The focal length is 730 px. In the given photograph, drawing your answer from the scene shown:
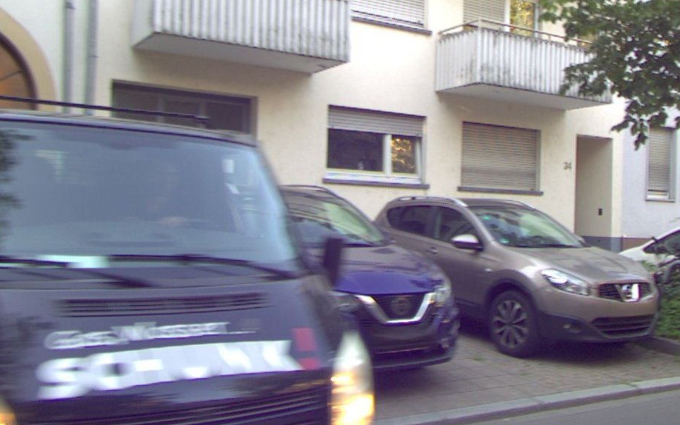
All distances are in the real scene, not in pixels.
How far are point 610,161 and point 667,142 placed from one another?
2228mm

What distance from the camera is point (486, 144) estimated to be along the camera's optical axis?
1468 centimetres

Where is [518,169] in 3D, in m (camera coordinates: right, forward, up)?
(3.74, 15.18, 0.86)

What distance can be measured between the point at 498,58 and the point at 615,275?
21.5 feet

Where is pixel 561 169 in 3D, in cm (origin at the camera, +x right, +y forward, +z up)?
(478, 1566, 91)

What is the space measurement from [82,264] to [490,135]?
499 inches

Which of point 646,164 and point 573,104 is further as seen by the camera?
point 646,164

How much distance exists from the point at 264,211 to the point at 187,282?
3.59 feet

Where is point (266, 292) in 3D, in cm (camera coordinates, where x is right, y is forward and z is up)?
(-30, 298, -32)

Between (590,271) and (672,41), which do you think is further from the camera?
(672,41)

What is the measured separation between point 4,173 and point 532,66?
36.7 ft

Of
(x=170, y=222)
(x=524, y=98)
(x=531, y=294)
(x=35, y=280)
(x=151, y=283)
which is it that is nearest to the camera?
(x=35, y=280)

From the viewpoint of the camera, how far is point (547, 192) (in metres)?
15.4

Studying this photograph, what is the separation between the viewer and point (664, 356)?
7844mm

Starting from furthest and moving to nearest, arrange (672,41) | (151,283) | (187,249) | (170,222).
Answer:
(672,41)
(170,222)
(187,249)
(151,283)

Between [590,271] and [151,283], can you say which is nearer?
[151,283]

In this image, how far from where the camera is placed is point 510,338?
25.4ft

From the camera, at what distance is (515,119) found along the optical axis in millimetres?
14966

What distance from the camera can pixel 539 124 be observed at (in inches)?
602

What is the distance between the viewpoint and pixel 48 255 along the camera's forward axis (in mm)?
2886

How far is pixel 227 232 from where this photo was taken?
11.4ft

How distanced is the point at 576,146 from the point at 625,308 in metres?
10.4

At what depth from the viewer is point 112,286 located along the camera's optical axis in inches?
111
